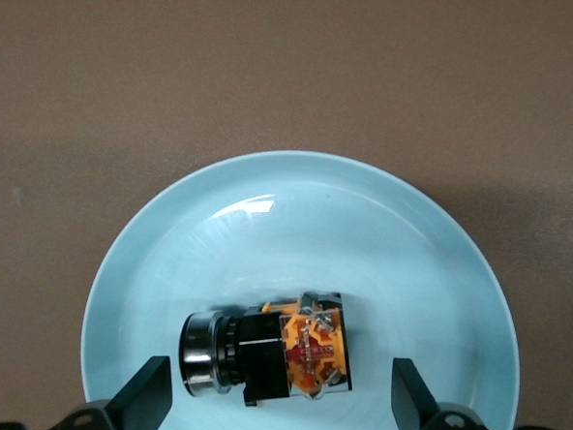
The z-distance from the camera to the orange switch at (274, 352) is 0.15 m.
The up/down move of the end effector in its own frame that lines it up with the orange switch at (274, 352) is 0.02 m up.
